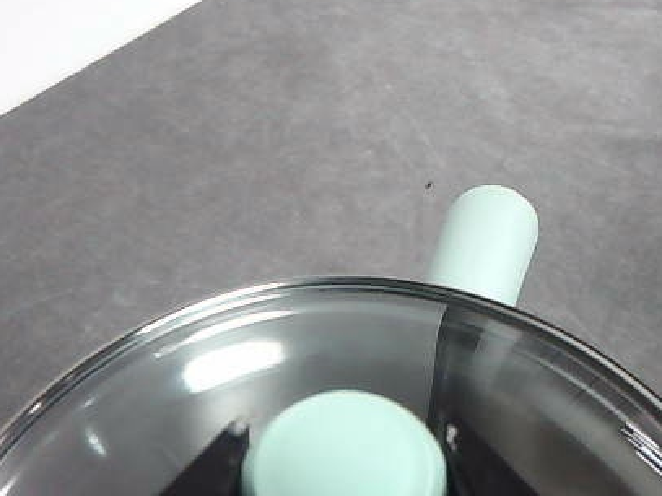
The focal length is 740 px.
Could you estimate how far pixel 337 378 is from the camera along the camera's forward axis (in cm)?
19.2

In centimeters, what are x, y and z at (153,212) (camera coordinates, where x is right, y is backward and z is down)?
(-10.5, -44.1, -2.1)

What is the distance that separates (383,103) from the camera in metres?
0.524

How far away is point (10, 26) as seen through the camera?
0.507 metres

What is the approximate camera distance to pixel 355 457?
109mm

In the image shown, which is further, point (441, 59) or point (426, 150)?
point (441, 59)

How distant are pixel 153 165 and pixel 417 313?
1.050 ft

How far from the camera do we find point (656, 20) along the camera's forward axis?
1.977 ft

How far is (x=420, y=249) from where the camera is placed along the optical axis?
0.411 metres

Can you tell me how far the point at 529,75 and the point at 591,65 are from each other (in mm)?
49

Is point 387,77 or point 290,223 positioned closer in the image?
point 290,223

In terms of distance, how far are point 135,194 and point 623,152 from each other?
308mm

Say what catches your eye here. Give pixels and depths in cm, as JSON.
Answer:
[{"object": "mint knob", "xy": [347, 483], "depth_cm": 10.6}, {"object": "lid", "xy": [137, 423], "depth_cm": 17.8}]

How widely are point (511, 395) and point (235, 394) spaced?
0.227 feet

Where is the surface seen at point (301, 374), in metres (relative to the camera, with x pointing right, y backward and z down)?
(-0.008, -0.192, 0.033)

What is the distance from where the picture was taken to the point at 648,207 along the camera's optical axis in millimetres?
432

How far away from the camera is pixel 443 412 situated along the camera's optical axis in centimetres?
18.4

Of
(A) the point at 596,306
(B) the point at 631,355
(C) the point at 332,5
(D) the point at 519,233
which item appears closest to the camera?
(D) the point at 519,233
